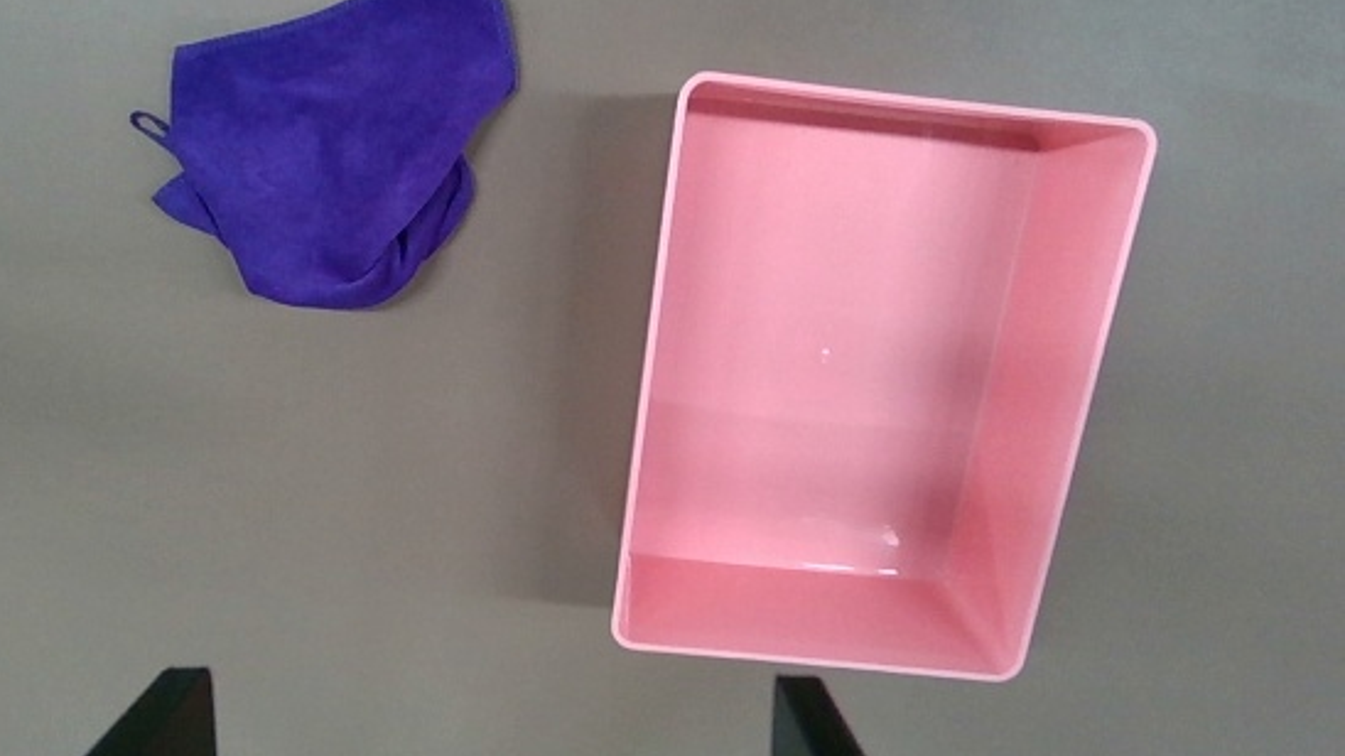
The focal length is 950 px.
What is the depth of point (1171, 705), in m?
0.669
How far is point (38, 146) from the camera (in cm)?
57.6
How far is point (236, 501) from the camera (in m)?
0.636
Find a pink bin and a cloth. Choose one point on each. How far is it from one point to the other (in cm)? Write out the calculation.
Pink bin: at (1051, 420), depth ≈ 53.0 cm
Cloth: at (332, 170), depth ≈ 56.9 cm
Difference across the image ≈ 43.8 cm
Depth difference = 56.9 - 53.0 = 3.9 cm
Straight-line distance = sqrt(difference across the image^2 + depth difference^2) = sqrt(43.8^2 + 3.9^2) = 44.0 cm
